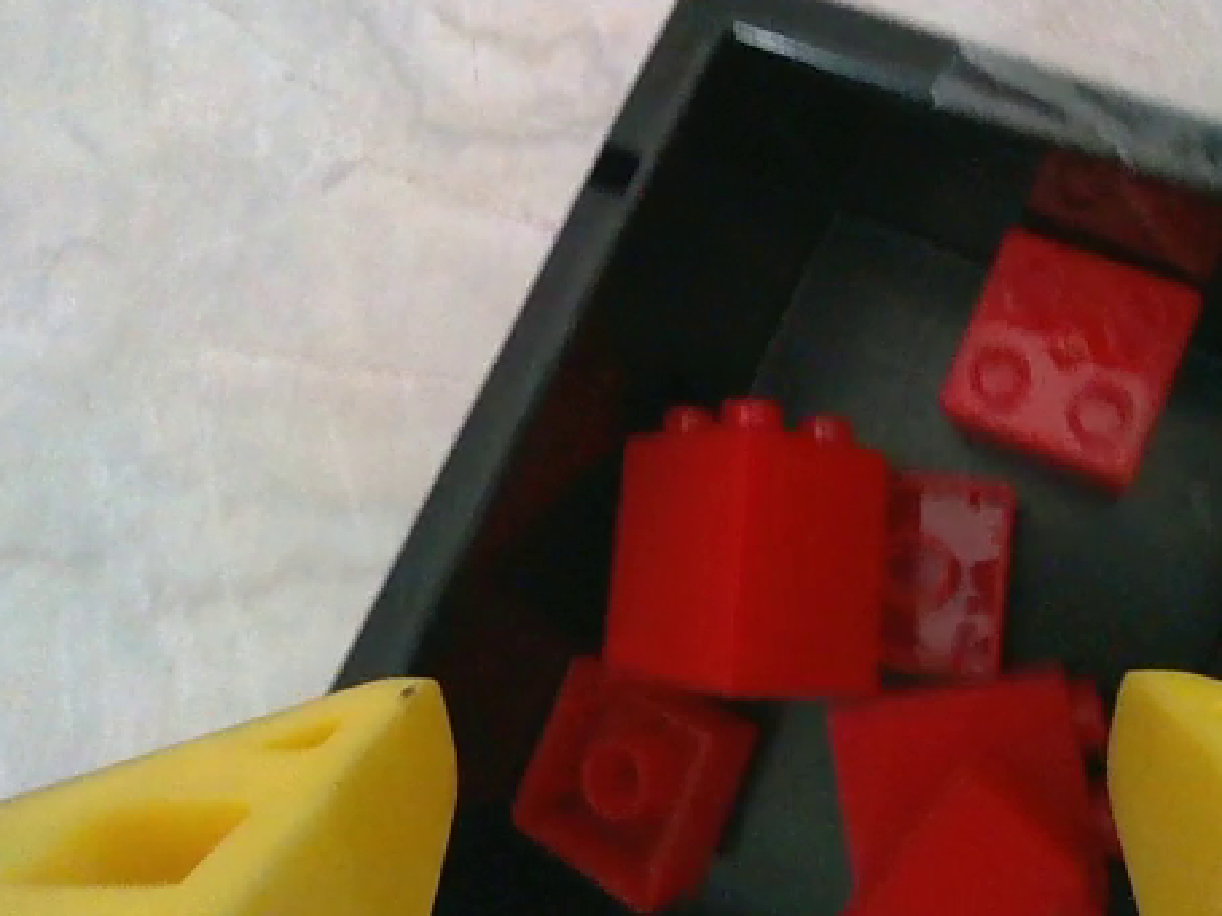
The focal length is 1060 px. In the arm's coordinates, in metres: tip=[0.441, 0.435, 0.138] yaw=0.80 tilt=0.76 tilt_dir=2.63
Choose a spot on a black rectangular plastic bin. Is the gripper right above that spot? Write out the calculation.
Black rectangular plastic bin: pixel (801, 197)
Spot straight below the gripper: (896, 685)
Error right in the image ≈ -0.016 m
Error up in the image ≈ 0.088 m
Image right, in the arm's axes = (cos(yaw), sin(yaw)) = (cos(0.80), sin(0.80)) = (0.697, 0.717)
Image up, in the arm's axes = (-sin(yaw), cos(yaw)) = (-0.717, 0.697)
Move = error right · image right + error up · image up = -0.016 · (0.697, 0.717) + 0.088 · (-0.717, 0.697) = (-0.074, 0.050) m
Target = tip + move = (0.441, 0.435) + (-0.074, 0.050) = (0.367, 0.485) m
Distance to move = √((-0.074)² + 0.050²) = 0.089 m
Lined up (within 0.02 m)? 0.089 ≥ 0.02, so no
